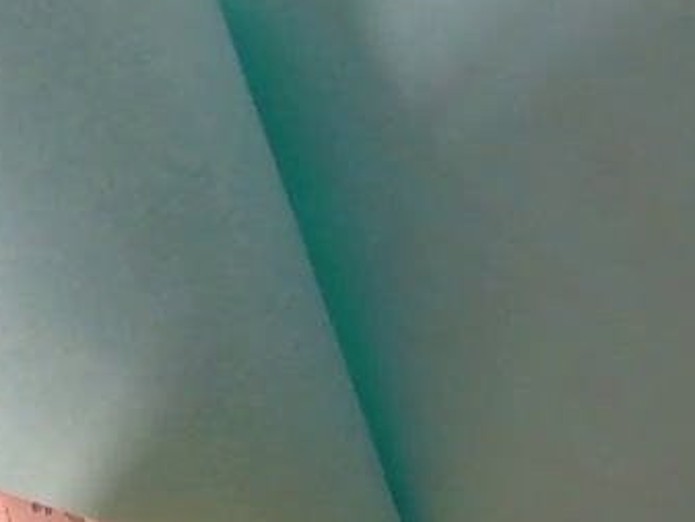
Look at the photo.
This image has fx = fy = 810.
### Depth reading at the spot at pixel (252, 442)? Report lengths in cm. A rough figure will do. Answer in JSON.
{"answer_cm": 7}

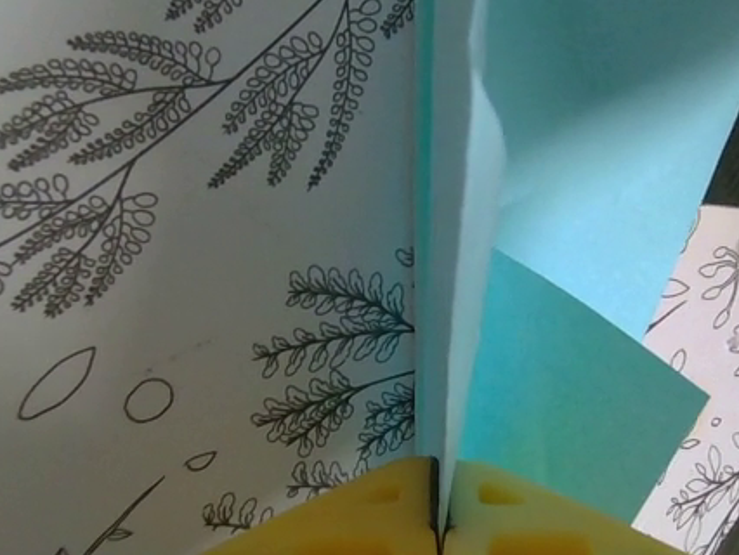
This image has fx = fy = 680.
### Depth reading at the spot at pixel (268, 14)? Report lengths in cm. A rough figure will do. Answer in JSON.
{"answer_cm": 9}

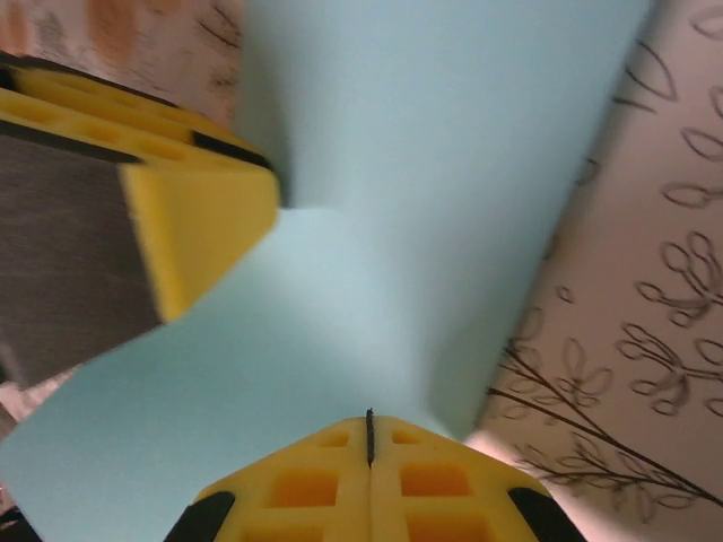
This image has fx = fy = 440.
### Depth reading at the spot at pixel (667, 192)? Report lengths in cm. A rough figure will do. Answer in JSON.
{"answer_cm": 7}

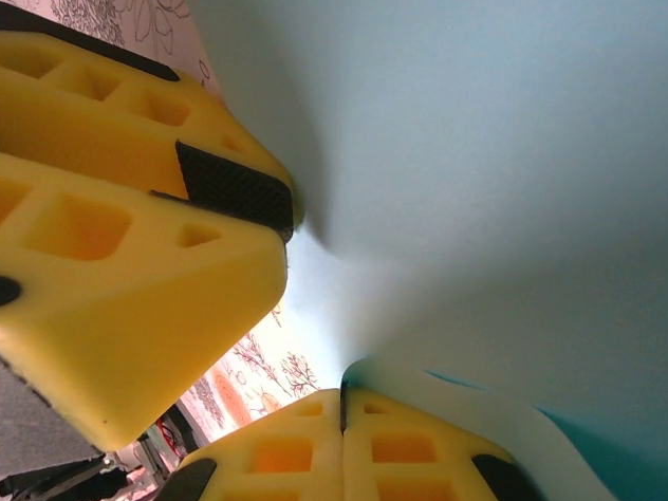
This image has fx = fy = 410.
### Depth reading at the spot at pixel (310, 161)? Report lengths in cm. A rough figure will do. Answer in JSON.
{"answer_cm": 7}

